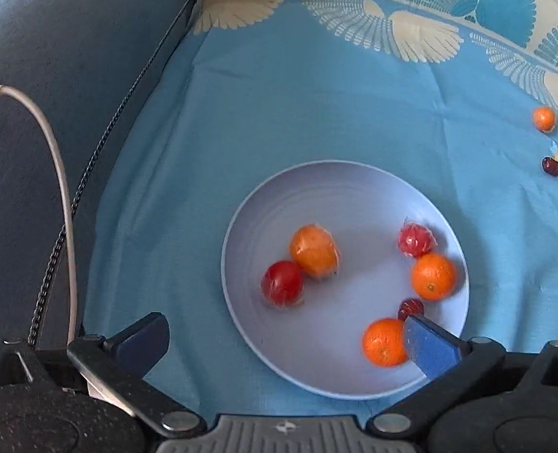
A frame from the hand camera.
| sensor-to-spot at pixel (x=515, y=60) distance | 0.486 m |
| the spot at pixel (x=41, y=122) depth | 0.160 m |
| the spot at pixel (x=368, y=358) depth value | 0.240 m |
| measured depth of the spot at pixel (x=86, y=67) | 0.245 m |
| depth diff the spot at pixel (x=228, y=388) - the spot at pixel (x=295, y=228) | -0.064 m |
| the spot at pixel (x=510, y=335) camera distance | 0.256 m |
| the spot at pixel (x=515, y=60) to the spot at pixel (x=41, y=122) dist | 0.677 m |
